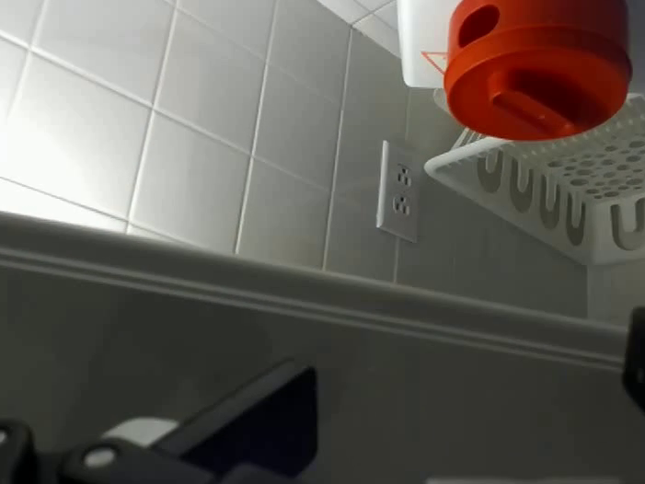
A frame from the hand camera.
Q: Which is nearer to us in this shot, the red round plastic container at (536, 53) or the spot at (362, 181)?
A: the red round plastic container at (536, 53)
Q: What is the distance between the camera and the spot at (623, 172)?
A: approx. 0.989 meters
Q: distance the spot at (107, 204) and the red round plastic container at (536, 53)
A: approx. 0.357 meters
